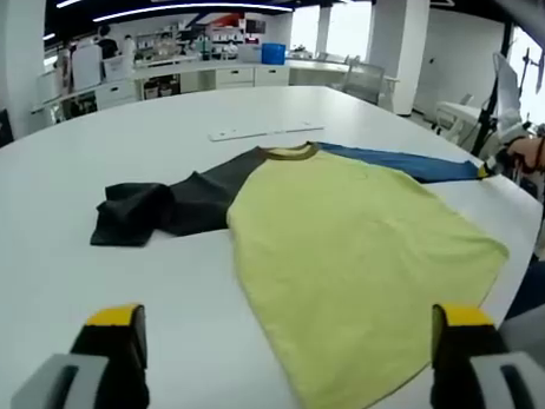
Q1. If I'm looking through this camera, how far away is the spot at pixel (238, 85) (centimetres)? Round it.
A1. 226 centimetres from the camera.

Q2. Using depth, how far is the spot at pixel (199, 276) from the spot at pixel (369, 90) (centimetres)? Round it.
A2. It comes to 288 centimetres.

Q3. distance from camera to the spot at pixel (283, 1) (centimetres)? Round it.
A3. The spot at pixel (283, 1) sits about 534 centimetres away.

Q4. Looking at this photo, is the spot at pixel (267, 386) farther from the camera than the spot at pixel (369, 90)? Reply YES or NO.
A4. NO

